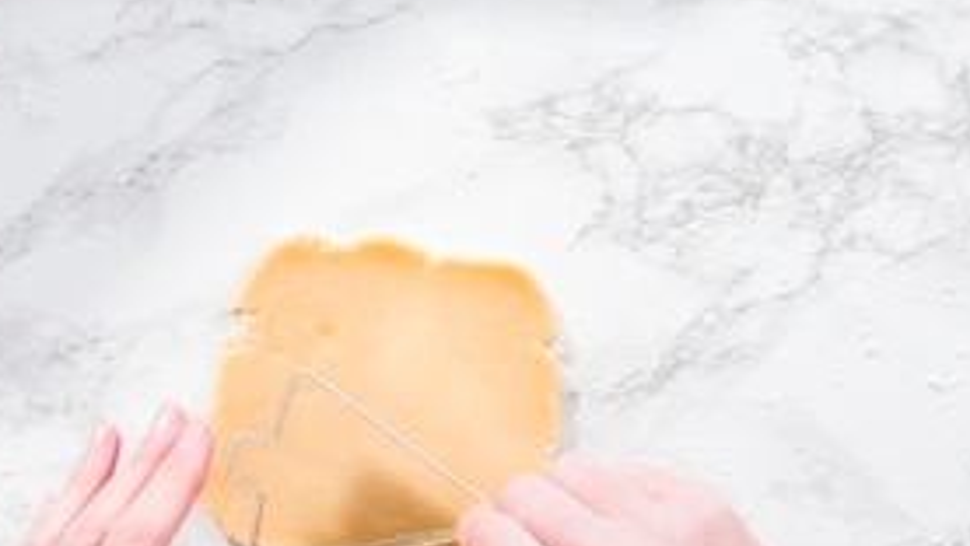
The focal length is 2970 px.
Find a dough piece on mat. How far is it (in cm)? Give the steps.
Pixel: (390, 376)
Endpoints: (218, 523), (537, 285)
Apparent size = √((537 − 218)² + (523 − 285)²) = 398 px
Actual size ≈ 16.4 cm
Distance from the camera = focal length × actual size ÷ apparent size = 2970 × 16.4 ÷ 398 = 122.4 cm
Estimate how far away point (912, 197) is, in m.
1.257
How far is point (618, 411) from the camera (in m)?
1.250
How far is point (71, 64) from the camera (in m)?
1.230
